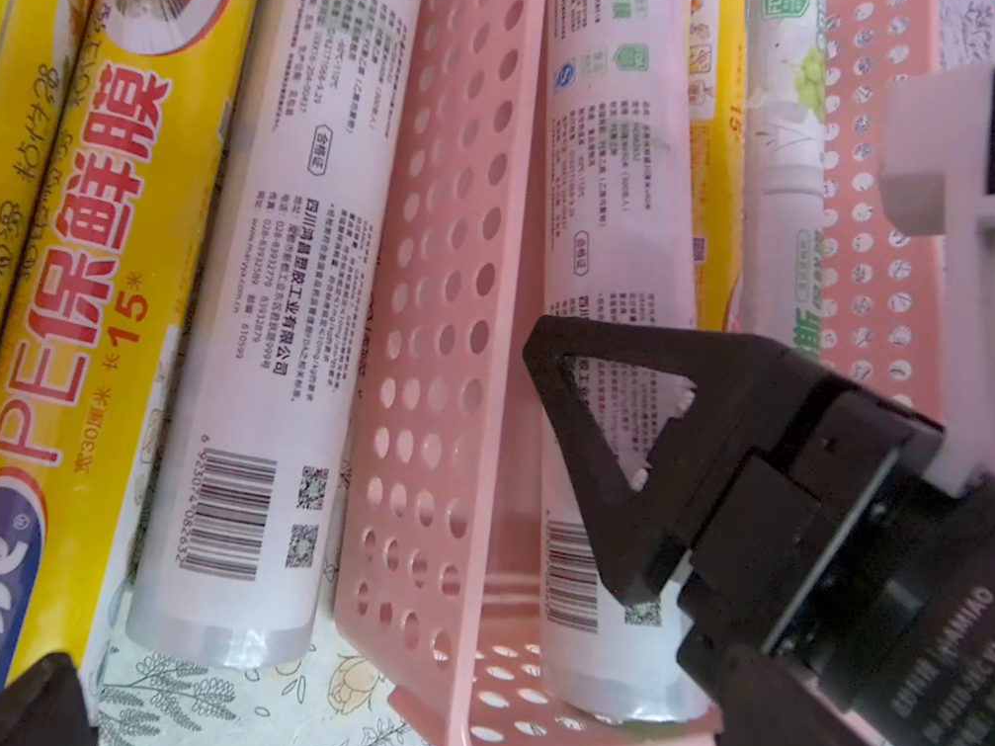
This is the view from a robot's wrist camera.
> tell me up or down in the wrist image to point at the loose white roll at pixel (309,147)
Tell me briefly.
In the picture, up.
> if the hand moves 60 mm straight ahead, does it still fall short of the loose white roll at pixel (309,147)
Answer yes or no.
Yes
